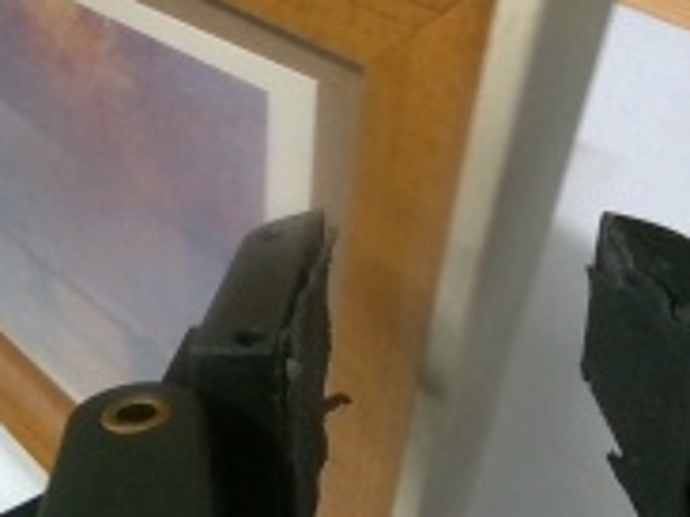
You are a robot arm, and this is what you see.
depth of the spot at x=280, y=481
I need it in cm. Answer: 7.3
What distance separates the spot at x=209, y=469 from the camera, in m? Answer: 0.062
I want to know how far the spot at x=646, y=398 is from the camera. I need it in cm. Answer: 8.2
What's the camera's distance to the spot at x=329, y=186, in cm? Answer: 11.3
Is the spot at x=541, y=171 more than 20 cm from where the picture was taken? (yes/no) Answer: no
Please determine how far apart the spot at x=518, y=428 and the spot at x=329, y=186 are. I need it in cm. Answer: 15.6
